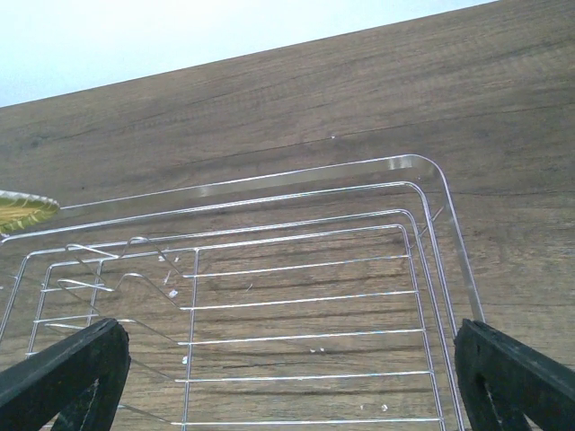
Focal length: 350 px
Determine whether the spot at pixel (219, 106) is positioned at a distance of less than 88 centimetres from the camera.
yep
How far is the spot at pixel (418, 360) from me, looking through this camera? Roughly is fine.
Approximately 28 centimetres.
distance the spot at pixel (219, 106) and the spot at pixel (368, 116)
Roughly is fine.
approx 19 centimetres
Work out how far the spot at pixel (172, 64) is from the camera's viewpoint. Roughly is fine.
The depth is 50 centimetres.
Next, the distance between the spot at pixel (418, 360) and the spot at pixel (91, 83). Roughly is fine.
~57 centimetres
